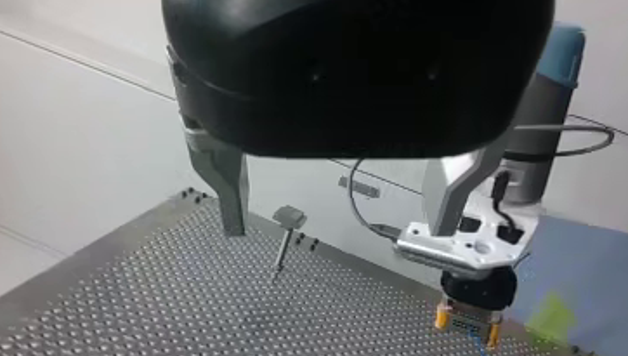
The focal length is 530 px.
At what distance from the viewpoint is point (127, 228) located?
838 mm

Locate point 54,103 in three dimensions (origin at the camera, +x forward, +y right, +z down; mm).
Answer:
(1624, -801, -230)

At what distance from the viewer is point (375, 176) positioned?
4.623 feet

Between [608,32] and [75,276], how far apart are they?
50.00 inches

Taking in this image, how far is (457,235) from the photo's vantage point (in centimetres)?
45.7

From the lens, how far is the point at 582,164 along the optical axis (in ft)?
4.440

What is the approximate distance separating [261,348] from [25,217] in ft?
4.835

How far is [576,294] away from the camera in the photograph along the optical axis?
3.826ft

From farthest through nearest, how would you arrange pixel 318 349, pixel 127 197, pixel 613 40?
pixel 127 197 > pixel 613 40 > pixel 318 349

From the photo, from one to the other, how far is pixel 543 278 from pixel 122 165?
4.006ft

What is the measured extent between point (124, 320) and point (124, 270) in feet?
0.354

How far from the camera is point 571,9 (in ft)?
4.256

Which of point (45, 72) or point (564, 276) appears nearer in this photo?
point (564, 276)

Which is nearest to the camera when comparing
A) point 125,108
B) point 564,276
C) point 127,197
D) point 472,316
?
point 472,316

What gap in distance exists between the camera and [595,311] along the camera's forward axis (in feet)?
3.721

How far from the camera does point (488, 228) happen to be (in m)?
0.461

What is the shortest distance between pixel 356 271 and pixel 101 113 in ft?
3.367

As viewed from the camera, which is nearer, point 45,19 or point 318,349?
point 318,349

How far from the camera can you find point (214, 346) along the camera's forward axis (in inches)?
25.62

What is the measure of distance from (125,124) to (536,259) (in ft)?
3.888

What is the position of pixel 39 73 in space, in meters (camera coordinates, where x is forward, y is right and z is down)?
(1.605, -0.838, -0.317)

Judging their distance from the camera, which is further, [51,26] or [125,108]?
[51,26]

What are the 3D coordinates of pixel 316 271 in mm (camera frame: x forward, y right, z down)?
(908, 5, 163)
